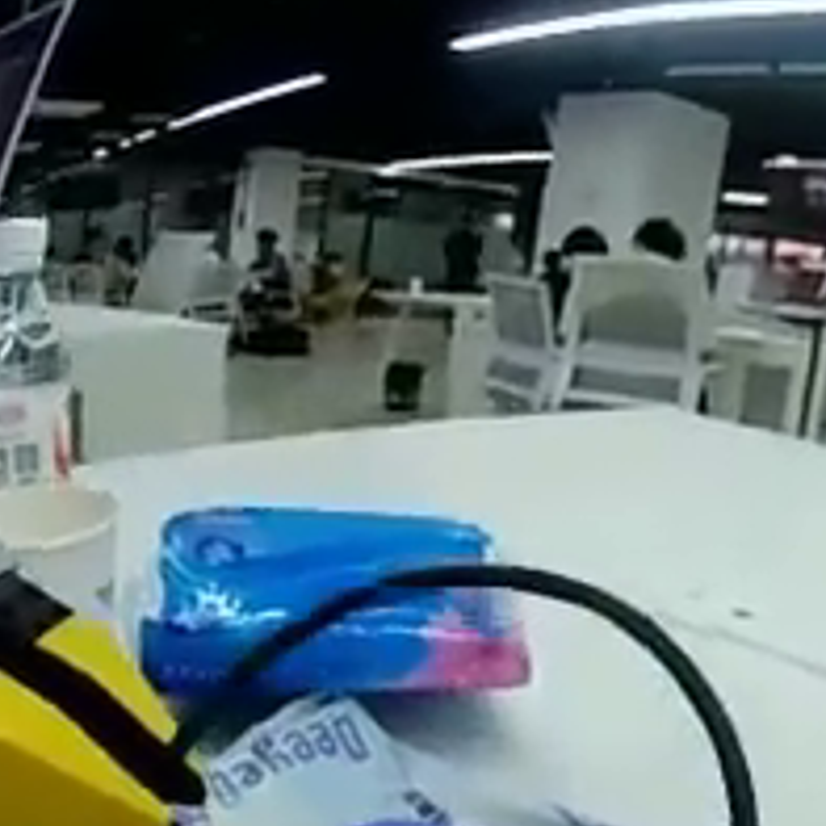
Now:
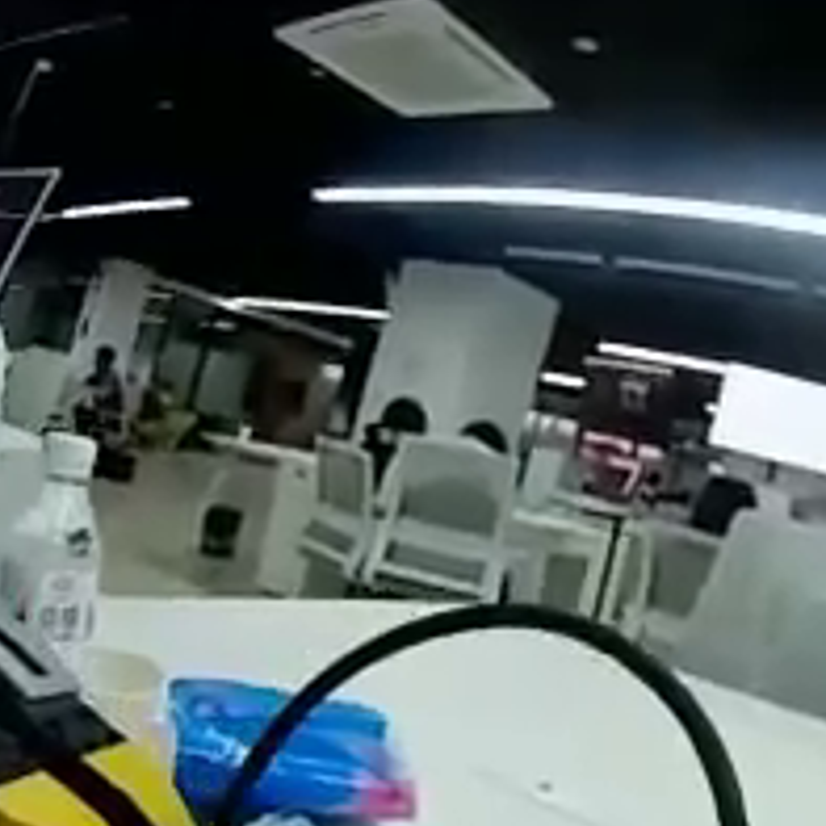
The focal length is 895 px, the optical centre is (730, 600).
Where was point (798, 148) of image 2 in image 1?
out of view
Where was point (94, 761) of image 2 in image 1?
moved
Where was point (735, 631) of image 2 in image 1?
out of view
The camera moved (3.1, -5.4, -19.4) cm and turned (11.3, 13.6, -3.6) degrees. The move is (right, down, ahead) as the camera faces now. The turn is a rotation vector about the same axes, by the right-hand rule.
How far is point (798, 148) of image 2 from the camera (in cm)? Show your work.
Same point in image 1: out of view, so can't triangulate
Depth: about 340.2 cm
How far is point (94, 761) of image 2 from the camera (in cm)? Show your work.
Same point in image 1: it moved, so can't triangulate
Depth: about 15.4 cm
